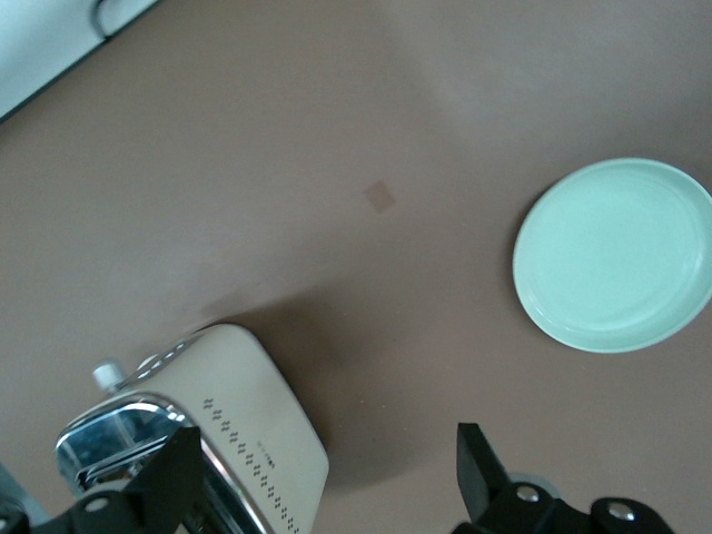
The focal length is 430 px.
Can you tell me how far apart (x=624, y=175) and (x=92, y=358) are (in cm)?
66.8

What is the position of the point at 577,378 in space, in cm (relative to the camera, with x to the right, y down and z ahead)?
(25.2, 12.3, 49.4)

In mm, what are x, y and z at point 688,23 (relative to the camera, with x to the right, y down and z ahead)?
(298, -225, 390)

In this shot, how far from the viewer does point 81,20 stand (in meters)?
0.428

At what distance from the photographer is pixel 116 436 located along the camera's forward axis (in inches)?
14.46

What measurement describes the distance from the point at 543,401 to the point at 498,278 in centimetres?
16.2

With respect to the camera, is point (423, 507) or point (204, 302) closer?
point (204, 302)

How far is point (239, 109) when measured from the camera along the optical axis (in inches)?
18.17

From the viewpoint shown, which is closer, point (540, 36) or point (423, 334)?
point (540, 36)

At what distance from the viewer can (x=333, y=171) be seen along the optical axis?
0.466 m

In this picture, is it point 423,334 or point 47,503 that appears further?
point 47,503

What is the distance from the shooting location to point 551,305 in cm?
46.5

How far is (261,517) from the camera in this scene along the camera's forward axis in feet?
1.256

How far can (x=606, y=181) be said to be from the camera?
0.424 metres

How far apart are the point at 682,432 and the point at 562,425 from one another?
5.22 inches

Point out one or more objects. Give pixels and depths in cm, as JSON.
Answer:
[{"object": "round pale mint-green plate", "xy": [613, 254], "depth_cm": 44.5}]

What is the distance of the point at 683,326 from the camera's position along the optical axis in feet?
1.444

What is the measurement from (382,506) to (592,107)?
54.0cm
